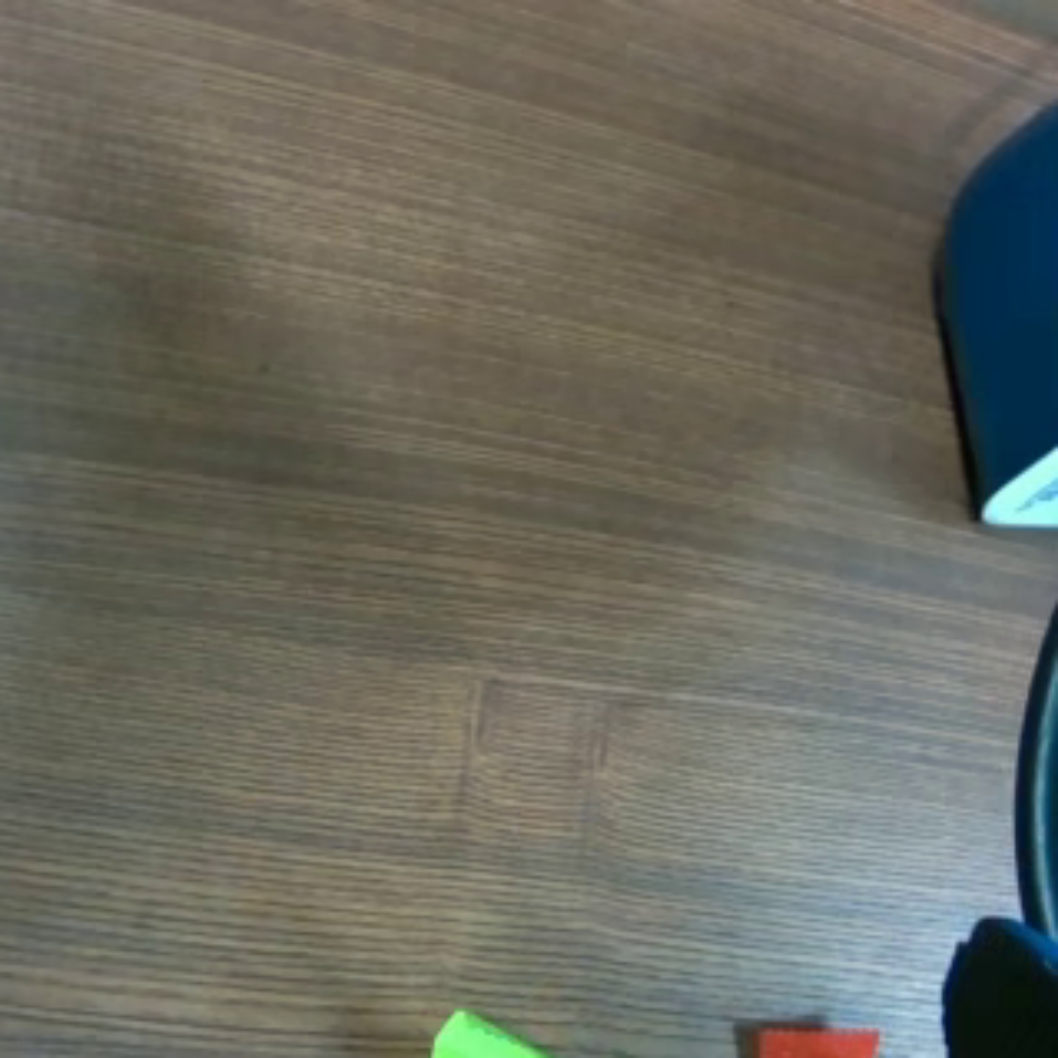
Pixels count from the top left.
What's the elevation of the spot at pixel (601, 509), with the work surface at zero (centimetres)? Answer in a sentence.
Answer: Its height is 0.0 cm.
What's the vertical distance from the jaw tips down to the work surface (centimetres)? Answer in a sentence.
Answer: The tips are 18.3 cm up.
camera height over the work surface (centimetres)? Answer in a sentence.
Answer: It's 28.0 cm up.
